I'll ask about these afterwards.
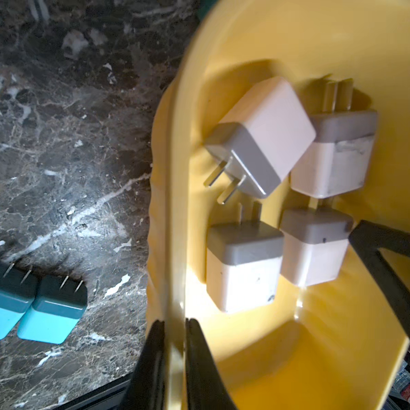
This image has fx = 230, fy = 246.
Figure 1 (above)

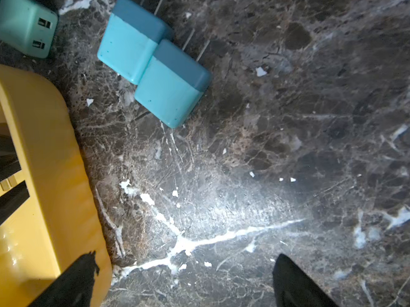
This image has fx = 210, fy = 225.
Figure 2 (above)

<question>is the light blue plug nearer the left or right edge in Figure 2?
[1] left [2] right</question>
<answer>1</answer>
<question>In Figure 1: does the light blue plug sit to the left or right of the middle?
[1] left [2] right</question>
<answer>1</answer>
